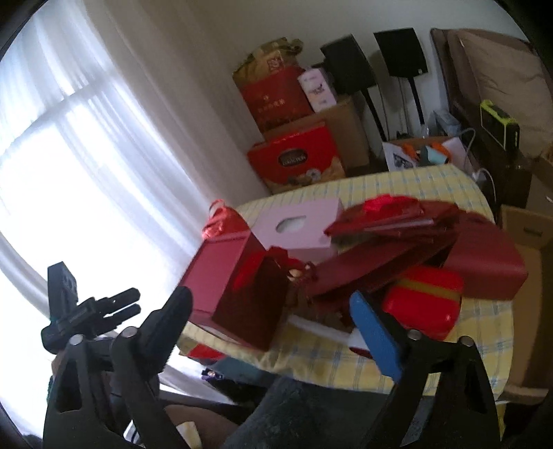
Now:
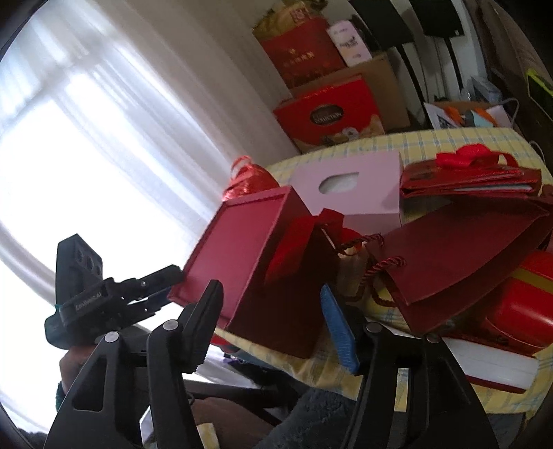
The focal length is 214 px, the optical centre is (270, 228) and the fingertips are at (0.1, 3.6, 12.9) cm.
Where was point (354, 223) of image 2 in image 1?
[299, 254]
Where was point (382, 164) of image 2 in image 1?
[323, 209]
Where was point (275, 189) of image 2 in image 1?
[241, 232]
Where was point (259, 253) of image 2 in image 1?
[227, 277]
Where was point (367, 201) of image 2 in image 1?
[310, 238]
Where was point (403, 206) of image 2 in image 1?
[339, 240]
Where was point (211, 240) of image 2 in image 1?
[194, 270]
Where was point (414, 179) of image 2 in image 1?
[337, 223]
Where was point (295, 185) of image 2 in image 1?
[257, 227]
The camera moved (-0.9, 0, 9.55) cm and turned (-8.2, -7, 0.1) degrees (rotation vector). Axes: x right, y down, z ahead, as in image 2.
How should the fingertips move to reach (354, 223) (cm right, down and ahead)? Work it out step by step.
Same point in image 1: (299, 254)
Lens distortion: too large to triangulate
Estimated depth ≈ 23.2 cm
Right of the camera ≈ 9.6 cm
Down from the camera ≈ -0.6 cm
Offset = (right, down, depth) − fingertips = (9.6, -0.6, 23.2) − (0.1, 3.6, 12.9) = (9.5, -4.2, 10.3) cm
Between the fingers? no
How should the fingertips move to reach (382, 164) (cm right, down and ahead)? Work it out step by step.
Same point in image 1: (323, 209)
Lens distortion: too large to triangulate
Estimated depth ≈ 23.8 cm
Right of the camera ≈ 14.3 cm
Down from the camera ≈ -8.2 cm
Offset = (right, down, depth) − fingertips = (14.3, -8.2, 23.8) − (0.1, 3.6, 12.9) = (14.2, -11.8, 10.9) cm
Between the fingers? no
